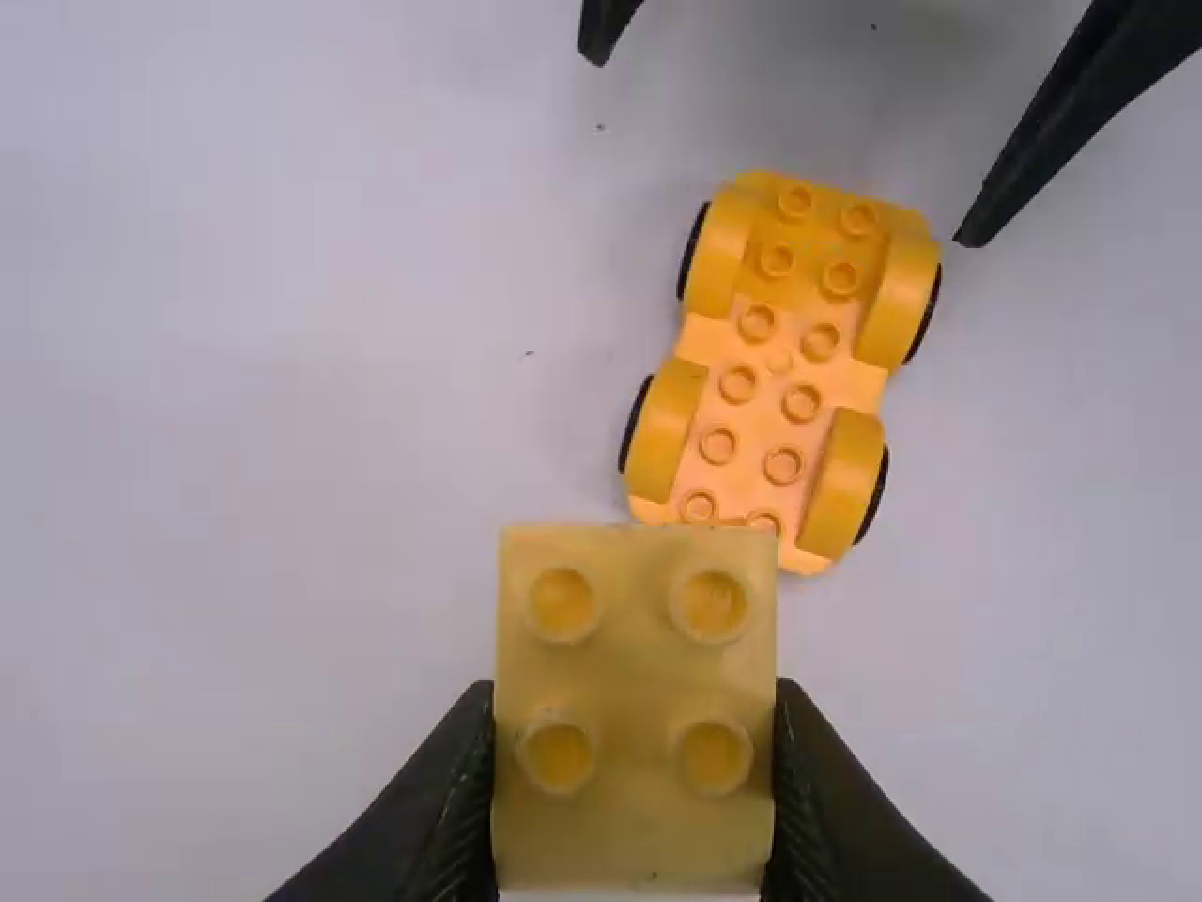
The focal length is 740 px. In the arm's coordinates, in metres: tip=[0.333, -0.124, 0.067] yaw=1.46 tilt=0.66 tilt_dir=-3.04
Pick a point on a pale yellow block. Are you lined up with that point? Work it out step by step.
Pale yellow block: pixel (635, 630)
Spot straight below the gripper: (620, 724)
Error right in the image ≈ 0.004 m
Error up in the image ≈ 0.012 m
Image right, in the arm's axes = (cos(yaw), sin(yaw)) = (cos(1.46), sin(1.46)) = (0.111, 0.994)
Image up, in the arm's axes = (-sin(yaw), cos(yaw)) = (-0.994, 0.111)
Move = error right * image right + error up * image up = 0.004 * (0.111, 0.994) + 0.012 * (-0.994, 0.111) = (-0.011, 0.005) m
Goal = tip + move = (0.333, -0.124) + (-0.011, 0.005) = (0.322, -0.119) m
Distance to move = sqrt((-0.011)^2 + 0.005^2) = 0.012 m
Lined up (within 0.02 m)? 0.012 < 0.02, so yes
